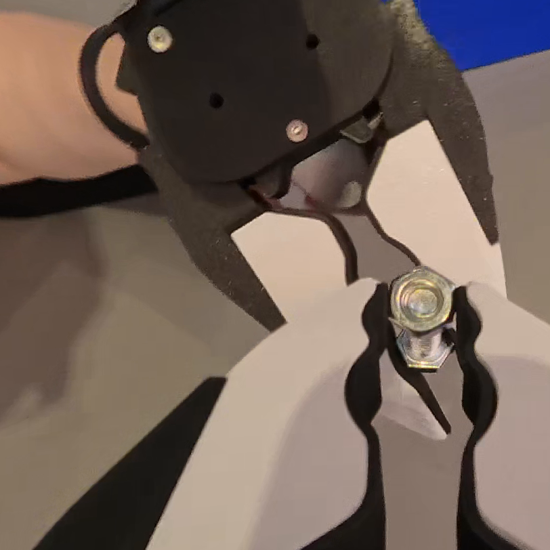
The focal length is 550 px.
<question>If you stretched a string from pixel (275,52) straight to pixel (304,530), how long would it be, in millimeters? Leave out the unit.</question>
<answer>128</answer>
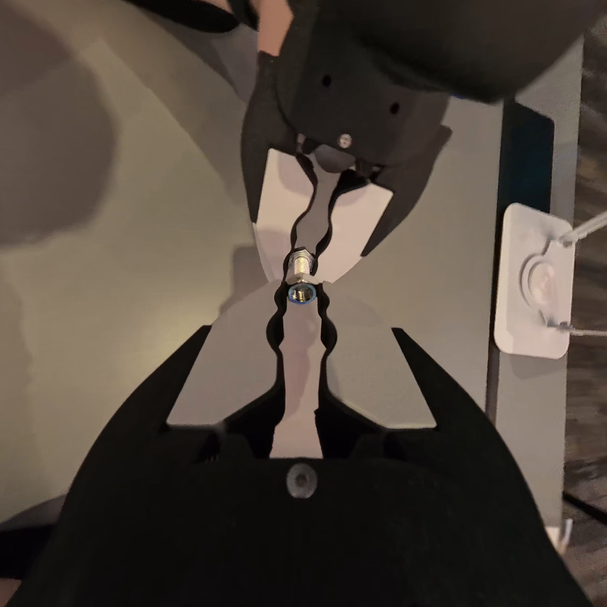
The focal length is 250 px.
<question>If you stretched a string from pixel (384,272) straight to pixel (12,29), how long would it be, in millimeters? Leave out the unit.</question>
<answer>406</answer>
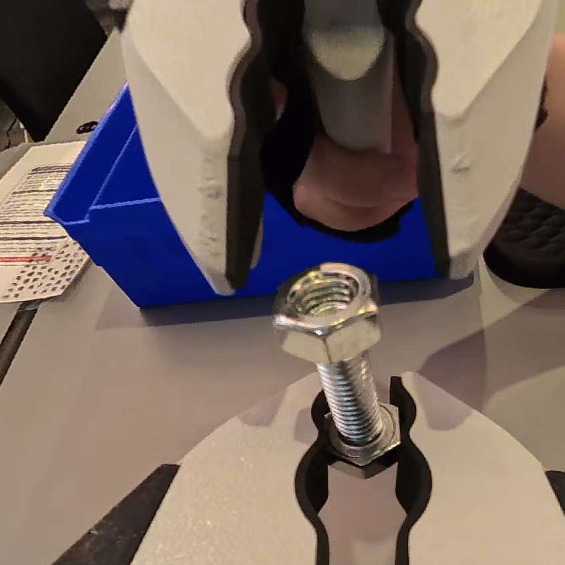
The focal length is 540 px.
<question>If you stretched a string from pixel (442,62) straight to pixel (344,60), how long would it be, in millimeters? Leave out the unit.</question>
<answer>67</answer>
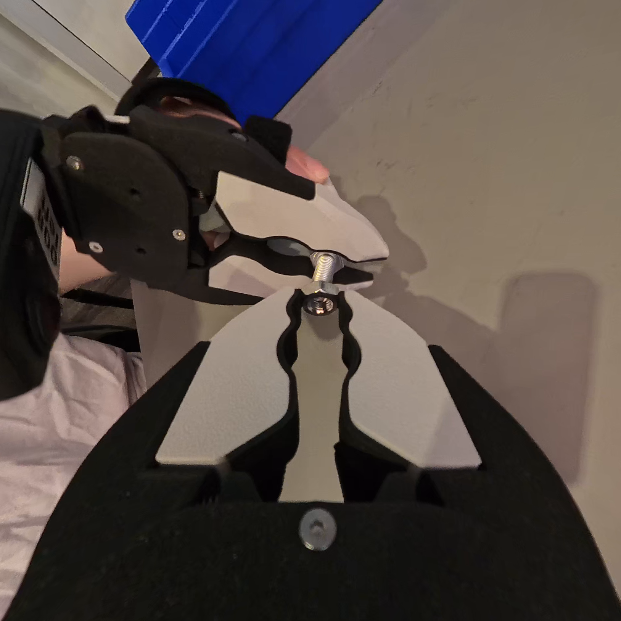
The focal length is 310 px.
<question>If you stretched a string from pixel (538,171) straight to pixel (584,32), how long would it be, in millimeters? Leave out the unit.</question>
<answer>103</answer>
